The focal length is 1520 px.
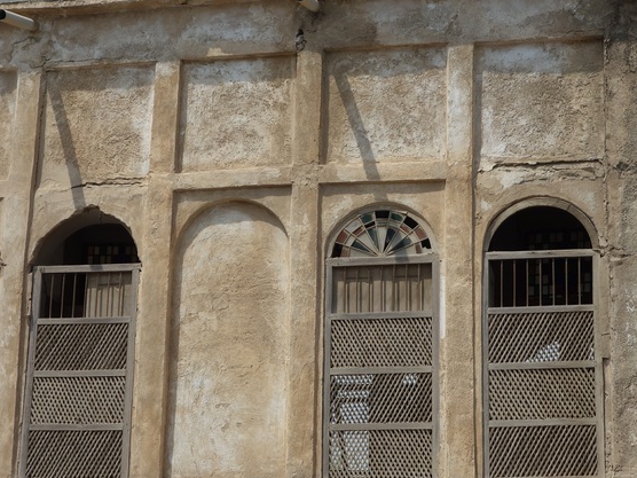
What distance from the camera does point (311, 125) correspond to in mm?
12671

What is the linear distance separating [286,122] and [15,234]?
2.51 metres

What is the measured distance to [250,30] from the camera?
13055 mm

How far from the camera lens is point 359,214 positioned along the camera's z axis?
1252cm

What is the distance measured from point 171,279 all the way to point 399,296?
6.27 feet

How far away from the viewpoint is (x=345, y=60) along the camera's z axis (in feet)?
42.3

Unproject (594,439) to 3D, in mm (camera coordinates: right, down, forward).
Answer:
(2122, 1543, 11689)

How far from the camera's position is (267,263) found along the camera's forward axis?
41.4 ft

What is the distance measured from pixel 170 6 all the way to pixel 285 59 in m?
1.13

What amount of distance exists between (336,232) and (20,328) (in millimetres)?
2794

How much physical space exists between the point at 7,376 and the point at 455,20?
477 cm

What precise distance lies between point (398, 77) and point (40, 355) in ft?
12.5

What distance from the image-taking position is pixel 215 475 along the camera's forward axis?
40.1ft

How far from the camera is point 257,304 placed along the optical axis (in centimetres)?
1252

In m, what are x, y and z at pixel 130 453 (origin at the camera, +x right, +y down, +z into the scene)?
(-1.54, 1.74, 12.34)

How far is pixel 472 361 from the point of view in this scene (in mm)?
11967

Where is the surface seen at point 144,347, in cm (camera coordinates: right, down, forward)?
(-143, 90, 1252)

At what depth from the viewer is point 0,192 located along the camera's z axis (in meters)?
13.2
